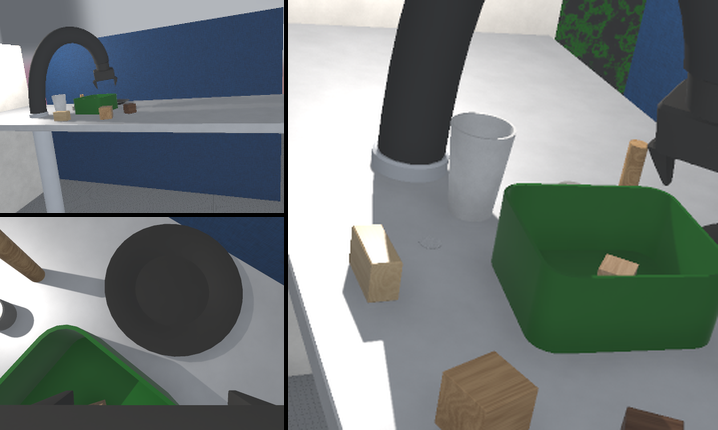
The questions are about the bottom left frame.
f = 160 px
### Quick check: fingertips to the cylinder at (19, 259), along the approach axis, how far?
~89 mm

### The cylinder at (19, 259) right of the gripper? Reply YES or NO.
NO

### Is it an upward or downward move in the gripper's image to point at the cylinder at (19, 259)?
up

